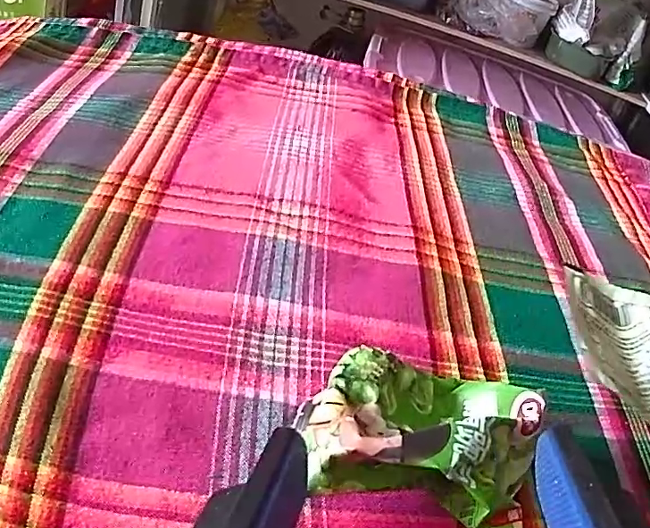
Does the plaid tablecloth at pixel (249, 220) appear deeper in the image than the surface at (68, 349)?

Yes

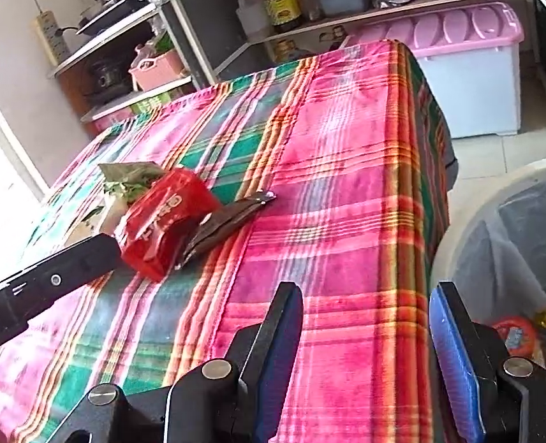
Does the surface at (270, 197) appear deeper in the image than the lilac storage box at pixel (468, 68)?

No

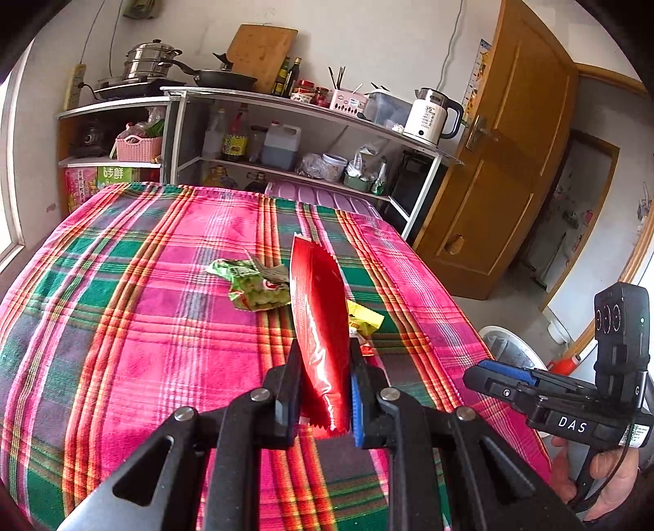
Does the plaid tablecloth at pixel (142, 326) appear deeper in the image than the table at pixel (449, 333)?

No

